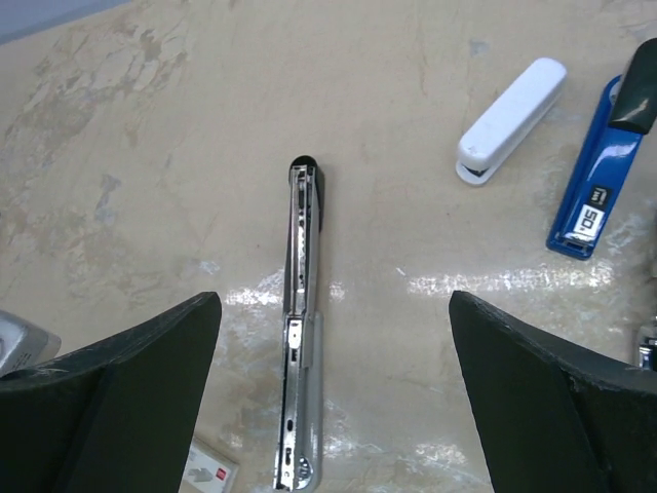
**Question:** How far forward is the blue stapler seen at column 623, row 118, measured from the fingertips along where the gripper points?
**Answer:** Approximately 0.156 metres

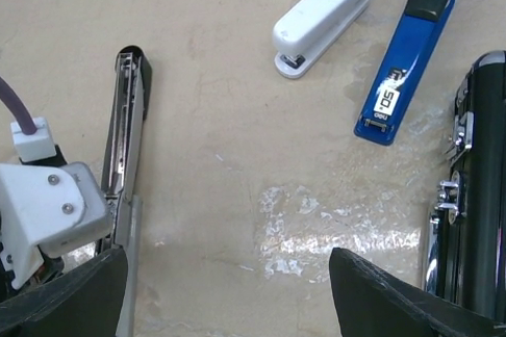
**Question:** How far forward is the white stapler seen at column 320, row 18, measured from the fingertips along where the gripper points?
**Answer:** Approximately 0.236 metres

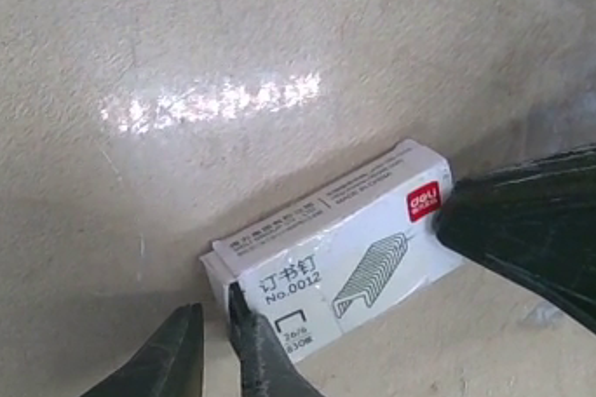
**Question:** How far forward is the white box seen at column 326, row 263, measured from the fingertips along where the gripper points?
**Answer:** Approximately 0.010 metres

